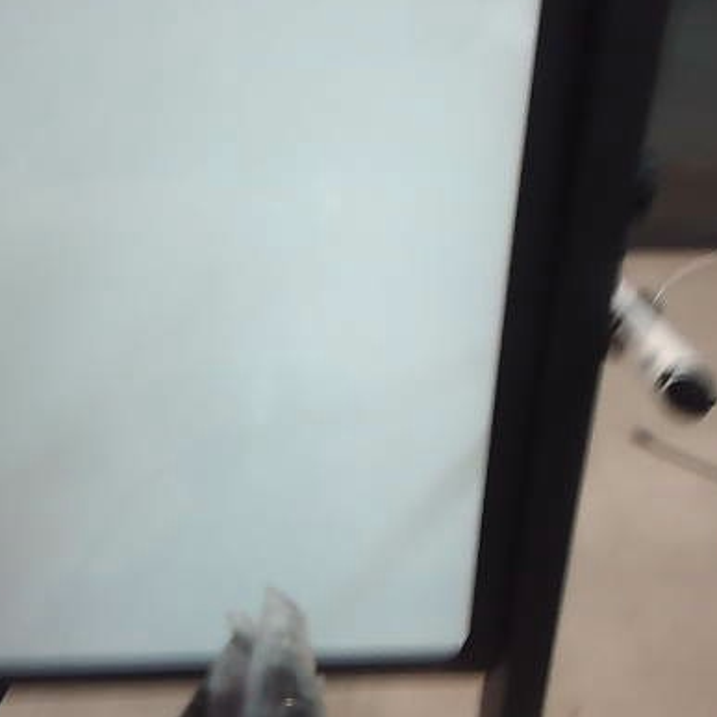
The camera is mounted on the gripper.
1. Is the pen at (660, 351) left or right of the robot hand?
I'm going with right.
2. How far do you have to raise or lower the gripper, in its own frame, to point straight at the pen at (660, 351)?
Go 71 mm down.
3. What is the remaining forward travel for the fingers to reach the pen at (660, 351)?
The pen at (660, 351): 168 mm.
